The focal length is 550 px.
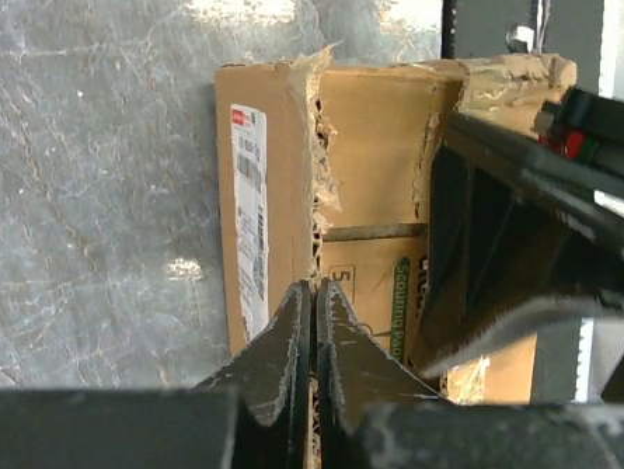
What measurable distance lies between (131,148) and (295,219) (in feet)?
0.62

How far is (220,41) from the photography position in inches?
12.48

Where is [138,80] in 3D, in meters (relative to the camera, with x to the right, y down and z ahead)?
(-0.098, -0.087, 0.310)

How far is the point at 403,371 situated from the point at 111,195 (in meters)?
0.27

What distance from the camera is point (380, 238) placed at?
20.7 centimetres

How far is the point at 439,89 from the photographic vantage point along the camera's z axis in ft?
0.61

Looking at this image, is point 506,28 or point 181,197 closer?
point 181,197

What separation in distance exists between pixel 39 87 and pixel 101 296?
0.12 metres

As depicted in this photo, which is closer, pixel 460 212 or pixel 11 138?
pixel 460 212

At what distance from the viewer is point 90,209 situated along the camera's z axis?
0.32 metres

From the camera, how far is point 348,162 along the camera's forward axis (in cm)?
18.9

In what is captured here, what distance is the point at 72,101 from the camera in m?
0.30

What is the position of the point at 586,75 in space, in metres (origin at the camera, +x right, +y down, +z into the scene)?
(0.192, -0.111, 0.377)

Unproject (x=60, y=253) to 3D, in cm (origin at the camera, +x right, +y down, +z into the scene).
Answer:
(-14.4, 1.1, 31.7)

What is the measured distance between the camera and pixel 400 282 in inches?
8.54

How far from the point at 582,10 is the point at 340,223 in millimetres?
284

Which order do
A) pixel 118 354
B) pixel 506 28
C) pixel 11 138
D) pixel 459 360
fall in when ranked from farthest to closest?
pixel 506 28
pixel 118 354
pixel 11 138
pixel 459 360

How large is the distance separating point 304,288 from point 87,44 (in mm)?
233

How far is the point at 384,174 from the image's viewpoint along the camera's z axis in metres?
0.20

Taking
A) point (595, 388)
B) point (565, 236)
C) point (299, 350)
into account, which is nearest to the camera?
point (299, 350)

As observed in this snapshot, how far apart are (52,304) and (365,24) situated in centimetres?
25.0

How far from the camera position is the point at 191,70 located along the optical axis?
0.32 metres
